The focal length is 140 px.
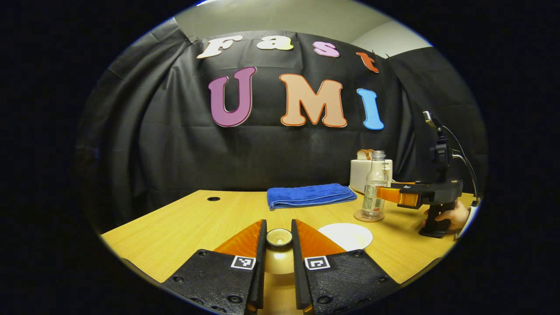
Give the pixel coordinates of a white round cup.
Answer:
(345, 236)

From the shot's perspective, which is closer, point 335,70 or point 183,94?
point 183,94

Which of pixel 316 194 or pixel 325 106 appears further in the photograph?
pixel 325 106

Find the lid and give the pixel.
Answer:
[279, 237]

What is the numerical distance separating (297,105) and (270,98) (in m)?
0.134

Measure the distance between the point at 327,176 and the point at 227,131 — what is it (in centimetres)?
52.7

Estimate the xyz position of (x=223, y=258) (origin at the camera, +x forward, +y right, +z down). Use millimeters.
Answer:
(59, -33, 67)

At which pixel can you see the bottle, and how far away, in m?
[375,186], 0.258 m

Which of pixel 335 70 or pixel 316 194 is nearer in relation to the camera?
pixel 316 194

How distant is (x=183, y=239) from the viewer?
0.595ft

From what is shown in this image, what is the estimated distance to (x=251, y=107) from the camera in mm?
594

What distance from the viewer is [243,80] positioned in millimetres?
539

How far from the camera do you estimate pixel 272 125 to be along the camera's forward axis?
60.6 centimetres

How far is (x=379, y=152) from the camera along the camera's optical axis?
264mm

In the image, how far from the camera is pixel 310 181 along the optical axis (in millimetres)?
631

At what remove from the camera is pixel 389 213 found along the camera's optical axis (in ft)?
0.871

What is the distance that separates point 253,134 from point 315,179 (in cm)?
36.5

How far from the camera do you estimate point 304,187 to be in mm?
590

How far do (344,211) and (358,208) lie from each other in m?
0.048

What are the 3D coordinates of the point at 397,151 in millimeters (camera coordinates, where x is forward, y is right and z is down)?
(594, 695, -60)
